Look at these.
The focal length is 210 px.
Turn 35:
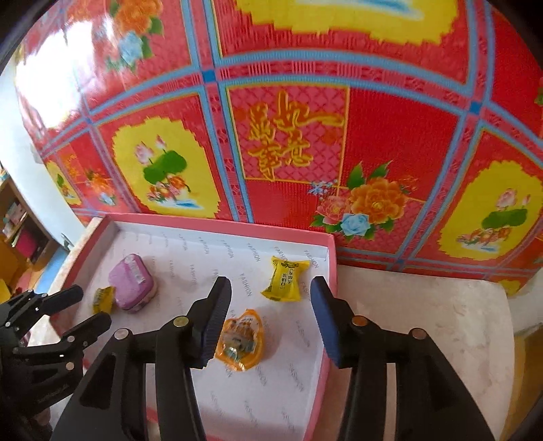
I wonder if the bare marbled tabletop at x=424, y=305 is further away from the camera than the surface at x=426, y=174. Yes
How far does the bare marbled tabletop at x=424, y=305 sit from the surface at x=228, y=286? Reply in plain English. I'd say 6.5 inches.
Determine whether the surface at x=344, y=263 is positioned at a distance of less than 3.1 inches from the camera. No
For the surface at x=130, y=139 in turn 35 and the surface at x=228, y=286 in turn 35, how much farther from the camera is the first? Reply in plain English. Depth difference is 0.9 inches.
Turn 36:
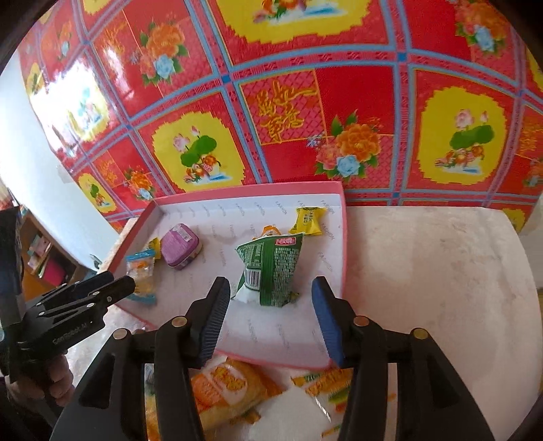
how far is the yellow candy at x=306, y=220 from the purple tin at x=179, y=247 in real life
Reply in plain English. roughly 5.5 inches
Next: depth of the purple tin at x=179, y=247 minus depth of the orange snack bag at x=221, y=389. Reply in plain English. Around 4.6 inches, I think.
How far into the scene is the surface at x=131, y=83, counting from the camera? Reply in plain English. The surface at x=131, y=83 sits about 5.7 inches away.
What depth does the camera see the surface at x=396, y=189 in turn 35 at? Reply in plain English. It's roughly 4.5 inches from the lens.
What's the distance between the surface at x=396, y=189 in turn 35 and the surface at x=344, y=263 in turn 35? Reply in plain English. I get 3.7 inches.
